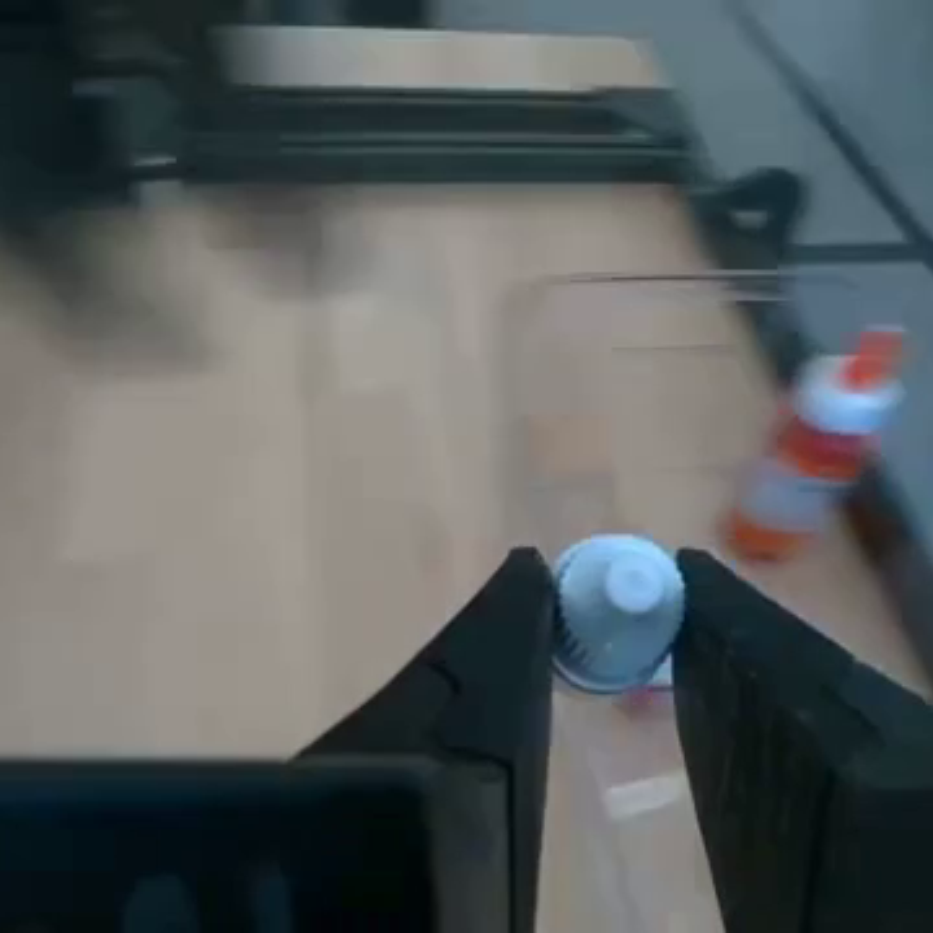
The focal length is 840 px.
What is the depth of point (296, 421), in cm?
36.6
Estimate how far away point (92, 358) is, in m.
0.372
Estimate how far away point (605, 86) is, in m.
0.521
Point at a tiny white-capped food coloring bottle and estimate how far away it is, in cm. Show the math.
Pixel: (612, 615)
Edges: (619, 535), (619, 693)
Size in the image = 693 − 535 = 158 px
Real size ≈ 1.9 cm
Distance = focal length × real size ÷ size in the image = 840 × 1.9 ÷ 158 = 10.1 cm
